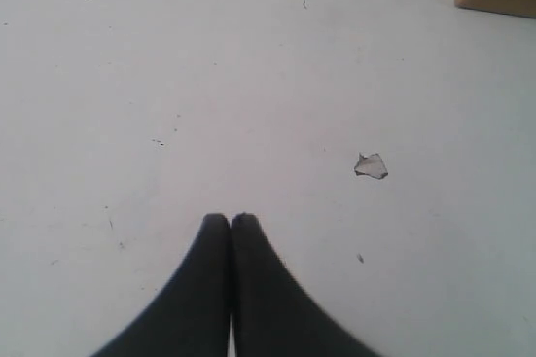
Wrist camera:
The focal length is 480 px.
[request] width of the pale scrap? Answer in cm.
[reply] 1.9
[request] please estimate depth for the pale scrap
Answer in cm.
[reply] 31.4
